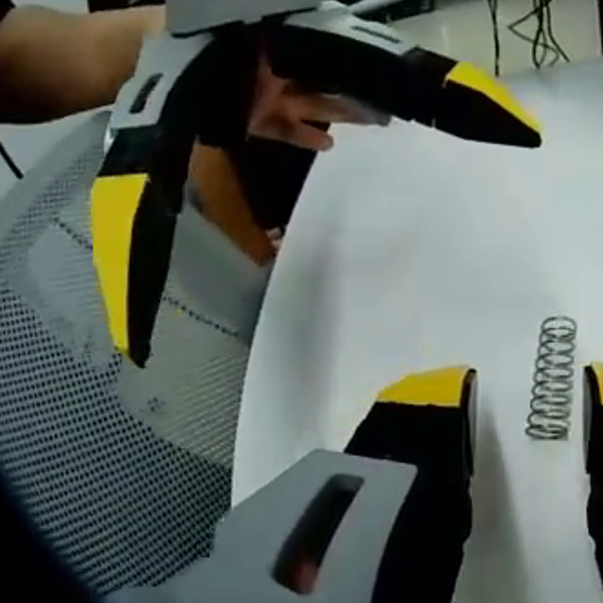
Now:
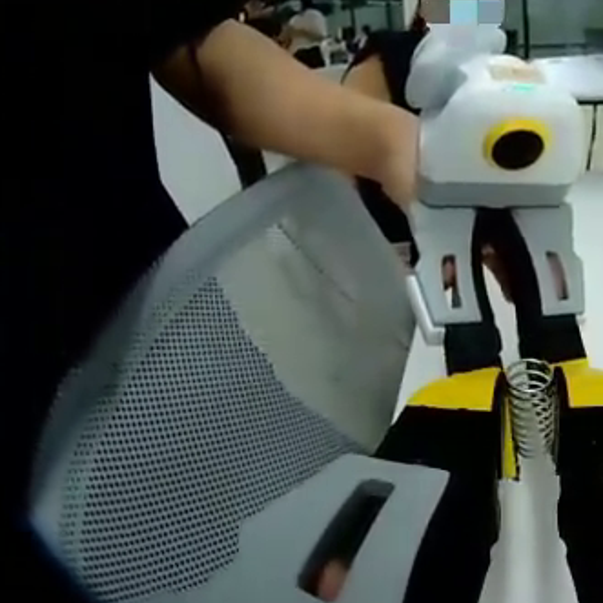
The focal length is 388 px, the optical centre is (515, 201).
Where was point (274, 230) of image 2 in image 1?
[44, 235]
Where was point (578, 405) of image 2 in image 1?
on the gripper
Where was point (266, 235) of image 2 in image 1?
[36, 245]
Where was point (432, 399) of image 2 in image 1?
on the gripper
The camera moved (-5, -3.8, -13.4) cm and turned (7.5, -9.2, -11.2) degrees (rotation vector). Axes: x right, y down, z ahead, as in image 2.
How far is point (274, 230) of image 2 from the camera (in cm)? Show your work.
Same point in image 1: (44, 235)
Lens distortion: too large to triangulate
Depth by eye ≈ 25.0 cm
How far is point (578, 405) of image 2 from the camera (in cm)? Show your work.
Same point in image 1: it moves with the camera, so can't triangulate
Depth by eye ≈ 8.5 cm
